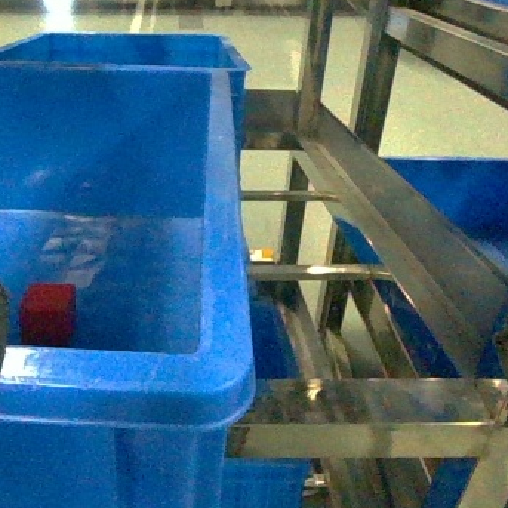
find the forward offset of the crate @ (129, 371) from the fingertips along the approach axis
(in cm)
About 4.9cm
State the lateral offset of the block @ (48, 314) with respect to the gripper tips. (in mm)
126mm to the left
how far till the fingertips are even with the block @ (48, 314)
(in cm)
About 24.5cm
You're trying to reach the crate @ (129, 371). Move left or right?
Left
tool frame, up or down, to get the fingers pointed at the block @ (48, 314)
Down
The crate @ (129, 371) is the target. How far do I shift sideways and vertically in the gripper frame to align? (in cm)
3.2cm to the left and 7.2cm down
